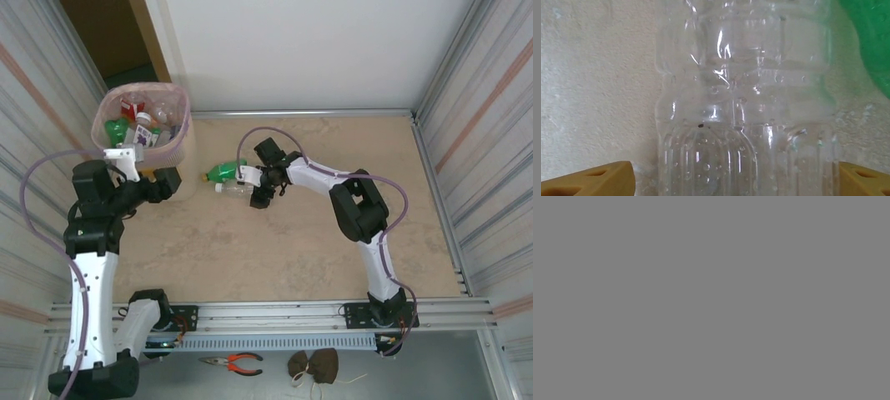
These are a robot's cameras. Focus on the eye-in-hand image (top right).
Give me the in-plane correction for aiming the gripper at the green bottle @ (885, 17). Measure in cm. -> right 6.4 cm, then up 5.1 cm
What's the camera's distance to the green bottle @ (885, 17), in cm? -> 10.1 cm
